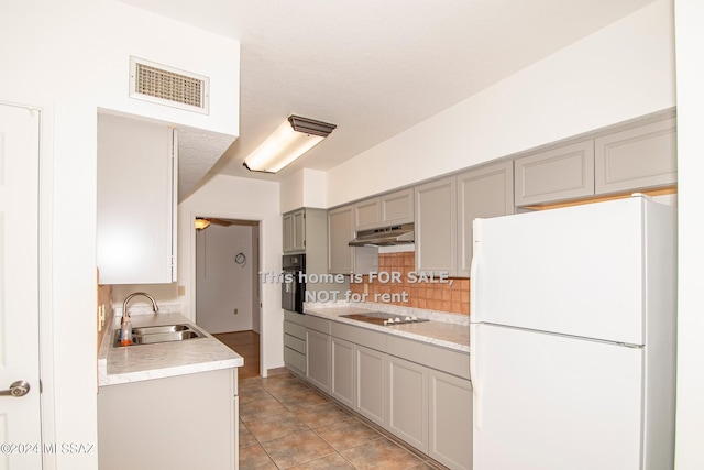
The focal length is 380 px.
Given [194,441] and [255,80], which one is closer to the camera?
[194,441]

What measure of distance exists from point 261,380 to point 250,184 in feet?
8.16

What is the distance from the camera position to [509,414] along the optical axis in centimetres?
180

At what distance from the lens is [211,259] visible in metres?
7.89

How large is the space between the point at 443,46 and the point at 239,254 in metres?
6.96

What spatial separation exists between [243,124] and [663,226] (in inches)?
111

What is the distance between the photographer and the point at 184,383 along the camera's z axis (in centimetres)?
190

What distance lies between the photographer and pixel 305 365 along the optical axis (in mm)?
4371

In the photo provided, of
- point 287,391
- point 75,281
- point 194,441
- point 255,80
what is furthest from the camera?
point 287,391

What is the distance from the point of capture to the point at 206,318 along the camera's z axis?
779 centimetres

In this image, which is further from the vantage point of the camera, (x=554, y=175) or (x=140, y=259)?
(x=554, y=175)

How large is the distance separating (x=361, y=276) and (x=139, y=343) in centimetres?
247

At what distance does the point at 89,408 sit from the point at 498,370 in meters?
1.84

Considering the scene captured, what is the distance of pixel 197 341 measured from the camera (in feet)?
8.14

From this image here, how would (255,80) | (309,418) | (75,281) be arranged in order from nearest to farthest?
(75,281)
(255,80)
(309,418)

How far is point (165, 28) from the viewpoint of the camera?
1826mm

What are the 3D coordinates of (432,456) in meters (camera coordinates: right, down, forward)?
(0.55, 1.50, 2.58)

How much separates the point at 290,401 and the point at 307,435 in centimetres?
84

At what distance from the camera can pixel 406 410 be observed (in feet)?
9.30

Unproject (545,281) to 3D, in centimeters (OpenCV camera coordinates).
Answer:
(85, 20, 167)

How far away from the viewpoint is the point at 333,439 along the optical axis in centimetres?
306

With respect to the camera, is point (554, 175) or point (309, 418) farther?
point (309, 418)

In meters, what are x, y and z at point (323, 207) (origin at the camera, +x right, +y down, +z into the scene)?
(-0.34, -0.33, 4.60)
